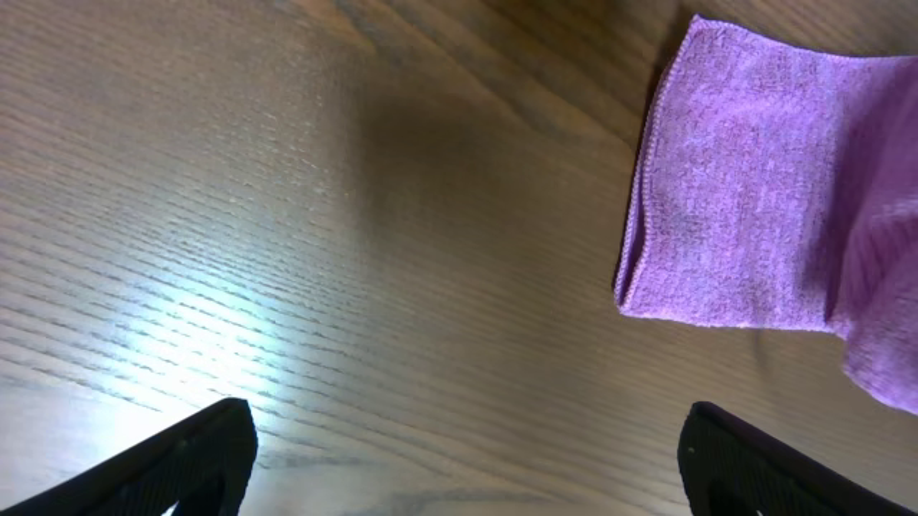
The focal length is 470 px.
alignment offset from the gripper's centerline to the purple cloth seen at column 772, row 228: 0.176 m right; 0.027 m down.
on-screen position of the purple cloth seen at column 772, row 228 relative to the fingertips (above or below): Above.
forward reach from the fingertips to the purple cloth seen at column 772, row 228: 0.173 m.
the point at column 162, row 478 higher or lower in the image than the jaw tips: Lower.
